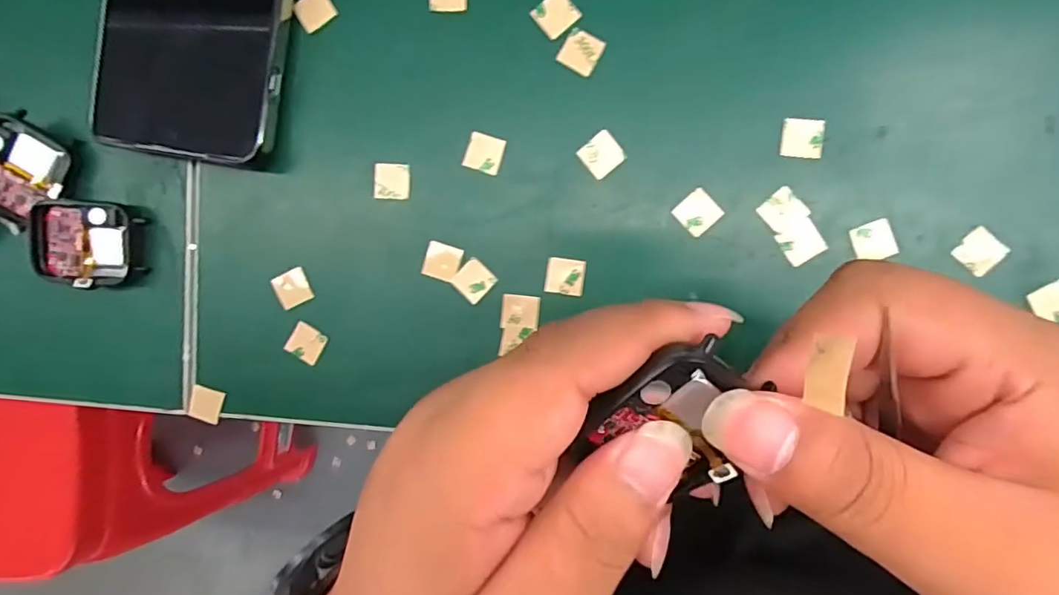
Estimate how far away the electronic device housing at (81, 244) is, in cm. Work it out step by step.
Edges: (29, 243), (142, 243)
Real size ≈ 5.1 cm
Size in the image = 142 − 29 = 113 px
Focal length ≈ 540 px
Distance = focal length × real size ÷ size in the image = 540 × 5.1 ÷ 113 = 24.4 cm
